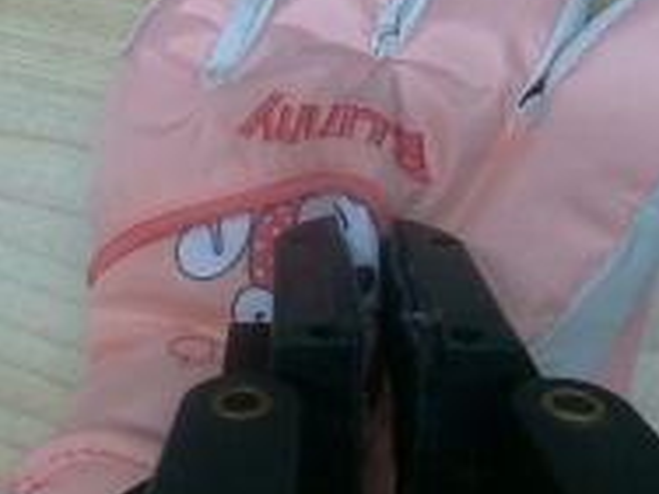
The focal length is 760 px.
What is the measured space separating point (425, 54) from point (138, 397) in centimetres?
7.3

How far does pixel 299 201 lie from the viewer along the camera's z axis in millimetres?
112

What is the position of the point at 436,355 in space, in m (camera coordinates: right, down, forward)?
(0.011, 0.011, 0.077)

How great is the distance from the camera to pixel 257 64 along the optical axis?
0.411 ft

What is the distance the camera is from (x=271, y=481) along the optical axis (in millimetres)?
61

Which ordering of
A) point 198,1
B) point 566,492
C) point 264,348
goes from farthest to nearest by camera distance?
point 198,1 → point 264,348 → point 566,492

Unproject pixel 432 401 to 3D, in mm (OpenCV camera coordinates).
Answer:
(10, 16, 78)

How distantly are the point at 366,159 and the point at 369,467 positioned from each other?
0.047m

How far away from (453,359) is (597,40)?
75mm

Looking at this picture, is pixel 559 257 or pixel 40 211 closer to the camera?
pixel 559 257

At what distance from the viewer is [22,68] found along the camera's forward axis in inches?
6.55

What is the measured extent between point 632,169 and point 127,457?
83 mm

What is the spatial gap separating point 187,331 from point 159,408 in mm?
13

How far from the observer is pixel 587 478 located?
62 mm

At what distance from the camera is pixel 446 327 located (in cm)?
8.0

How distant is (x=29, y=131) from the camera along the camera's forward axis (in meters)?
0.160

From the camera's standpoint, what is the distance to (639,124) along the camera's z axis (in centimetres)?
11.9

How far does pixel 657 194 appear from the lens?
116 millimetres

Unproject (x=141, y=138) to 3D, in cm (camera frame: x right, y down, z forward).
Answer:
(-3.1, -1.8, 12.4)

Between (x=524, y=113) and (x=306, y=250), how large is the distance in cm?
4.9

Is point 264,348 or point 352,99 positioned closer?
point 264,348

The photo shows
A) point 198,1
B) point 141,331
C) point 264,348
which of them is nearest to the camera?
point 264,348

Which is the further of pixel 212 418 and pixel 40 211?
pixel 40 211
